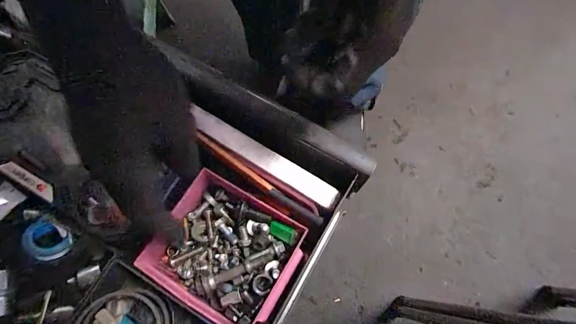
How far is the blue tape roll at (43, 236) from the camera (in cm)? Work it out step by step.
Edge pixels: (28, 225), (63, 256)
True size ≈ 4.4 cm
Size in pixels = √((63 − 28)² + (256 − 225)²) = 47 px
Focal length ≈ 330 px
Distance from the camera = focal length × true size / size in pixels = 330 × 4.4 / 47 = 30.9 cm
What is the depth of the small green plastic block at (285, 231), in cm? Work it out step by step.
Edge pixels: (269, 225), (295, 240)
True size ≈ 2.9 cm
Size in pixels = √((295 − 269)² + (240 − 225)²) = 30 px
Distance from the camera = focal length × true size / size in pixels = 330 × 2.9 / 30 = 31.9 cm
